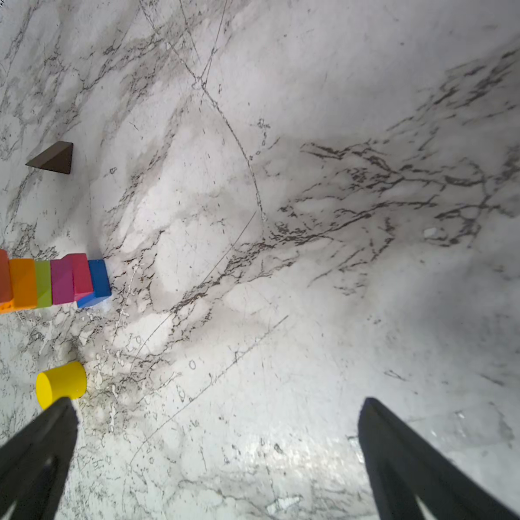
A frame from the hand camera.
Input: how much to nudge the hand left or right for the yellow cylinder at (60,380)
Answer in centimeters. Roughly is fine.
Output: From here, 13 cm to the left.
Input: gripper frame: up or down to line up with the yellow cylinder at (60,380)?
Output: Go down.
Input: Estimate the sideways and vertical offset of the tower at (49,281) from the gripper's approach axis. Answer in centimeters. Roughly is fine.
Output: Move 11 cm to the left and 2 cm down.
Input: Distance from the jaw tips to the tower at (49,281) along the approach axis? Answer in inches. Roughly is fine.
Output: Looks like 4 in.
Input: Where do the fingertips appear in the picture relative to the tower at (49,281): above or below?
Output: In the picture, the fingertips are below the tower at (49,281).
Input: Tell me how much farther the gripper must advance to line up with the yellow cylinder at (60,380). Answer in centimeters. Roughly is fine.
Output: Around 11 cm to go.
